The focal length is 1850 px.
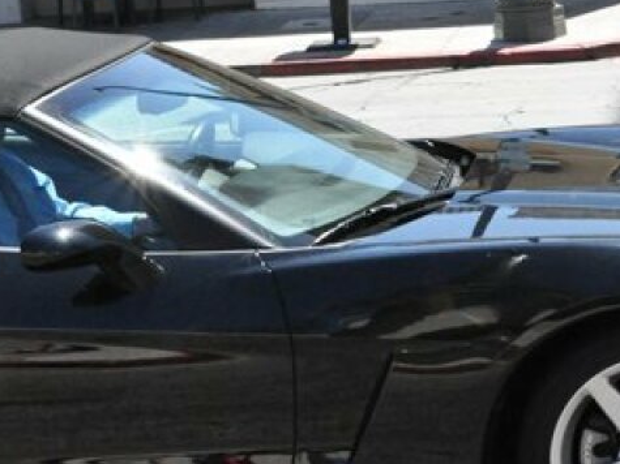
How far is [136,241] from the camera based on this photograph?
4563 mm

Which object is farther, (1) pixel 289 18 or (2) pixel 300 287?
(1) pixel 289 18

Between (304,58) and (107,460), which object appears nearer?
(107,460)

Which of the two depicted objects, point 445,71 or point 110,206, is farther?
point 445,71

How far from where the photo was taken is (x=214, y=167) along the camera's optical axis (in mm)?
4861

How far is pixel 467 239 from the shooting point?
4.50 meters

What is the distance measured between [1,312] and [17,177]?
395 millimetres

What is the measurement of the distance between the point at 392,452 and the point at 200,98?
1350 millimetres

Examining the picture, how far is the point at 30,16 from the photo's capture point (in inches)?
886

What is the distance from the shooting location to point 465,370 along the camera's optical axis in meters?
4.31

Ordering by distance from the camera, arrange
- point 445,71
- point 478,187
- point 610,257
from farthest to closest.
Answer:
1. point 445,71
2. point 478,187
3. point 610,257

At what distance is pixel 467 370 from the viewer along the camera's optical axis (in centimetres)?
431

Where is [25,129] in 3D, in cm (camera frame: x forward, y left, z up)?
(469, 72, 26)

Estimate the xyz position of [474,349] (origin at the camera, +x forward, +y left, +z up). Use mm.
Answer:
(4309, -384, -276)

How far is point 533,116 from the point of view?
12.9 meters

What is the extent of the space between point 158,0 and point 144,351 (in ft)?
58.8

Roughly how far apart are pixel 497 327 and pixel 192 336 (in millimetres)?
726

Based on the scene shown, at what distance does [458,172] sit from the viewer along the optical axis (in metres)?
5.38

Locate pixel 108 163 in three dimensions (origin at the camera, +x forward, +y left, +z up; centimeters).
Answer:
(465, 51, 17)

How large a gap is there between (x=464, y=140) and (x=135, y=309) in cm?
196

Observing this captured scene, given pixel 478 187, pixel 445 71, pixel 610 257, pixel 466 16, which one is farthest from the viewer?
pixel 466 16

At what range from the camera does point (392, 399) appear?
4.36m

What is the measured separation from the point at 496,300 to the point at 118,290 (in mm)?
909
